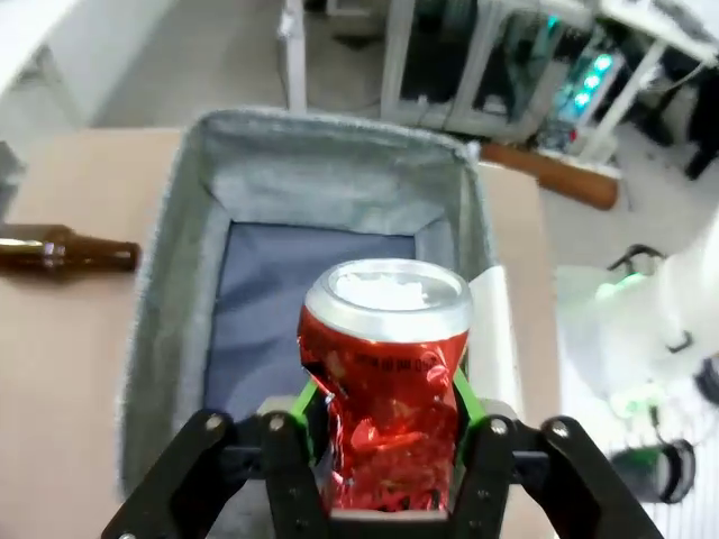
For the log: distance between the point at column 205, row 450 and the crushed red can seen at column 387, row 338? Report lengths in inches. Format: JSON
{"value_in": 2.2}
The point at column 619, row 37 nearer to the lens than the point at column 205, row 450? Format: JSON
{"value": false}
Guess how far the crushed red can seen at column 387, row 338 is from the lens. Report lengths in inches. Format: JSON
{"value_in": 4.2}
